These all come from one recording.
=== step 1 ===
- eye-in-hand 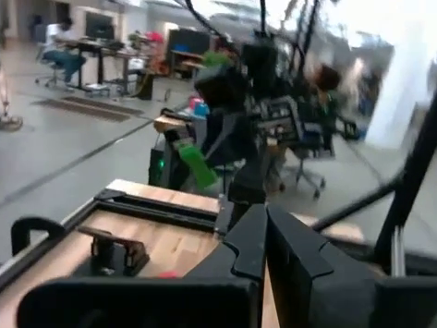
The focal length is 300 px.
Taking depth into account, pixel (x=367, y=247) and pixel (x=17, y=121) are 411 cm apart.
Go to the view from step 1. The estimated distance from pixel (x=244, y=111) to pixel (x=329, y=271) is 35 cm.
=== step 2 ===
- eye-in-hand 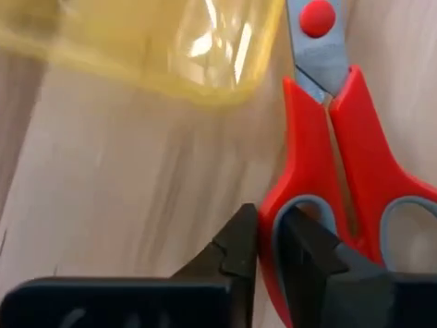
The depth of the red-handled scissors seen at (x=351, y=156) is 9 cm.
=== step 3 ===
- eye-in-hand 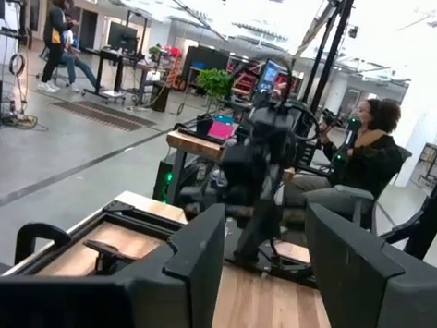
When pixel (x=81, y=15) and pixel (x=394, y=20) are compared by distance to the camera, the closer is pixel (x=394, y=20).
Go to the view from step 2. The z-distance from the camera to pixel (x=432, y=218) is 11 cm.
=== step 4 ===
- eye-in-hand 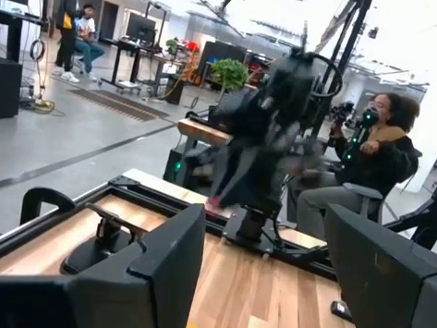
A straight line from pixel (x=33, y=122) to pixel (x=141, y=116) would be 175 cm long.
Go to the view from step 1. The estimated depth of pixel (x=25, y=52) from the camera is 529 cm.
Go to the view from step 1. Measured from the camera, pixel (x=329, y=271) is 6 cm away.
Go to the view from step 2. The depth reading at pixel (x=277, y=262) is 9 cm.
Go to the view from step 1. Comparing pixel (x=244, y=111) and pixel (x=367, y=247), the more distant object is pixel (x=367, y=247).
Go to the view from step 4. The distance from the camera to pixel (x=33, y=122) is 338 cm.
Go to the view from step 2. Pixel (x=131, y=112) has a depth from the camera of 11 cm.
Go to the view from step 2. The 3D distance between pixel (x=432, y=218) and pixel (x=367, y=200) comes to 4 cm.
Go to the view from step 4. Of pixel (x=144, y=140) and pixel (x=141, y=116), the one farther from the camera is pixel (x=141, y=116).
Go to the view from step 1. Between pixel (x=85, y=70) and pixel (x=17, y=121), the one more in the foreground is pixel (x=17, y=121).
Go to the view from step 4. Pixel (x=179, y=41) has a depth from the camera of 513 cm.
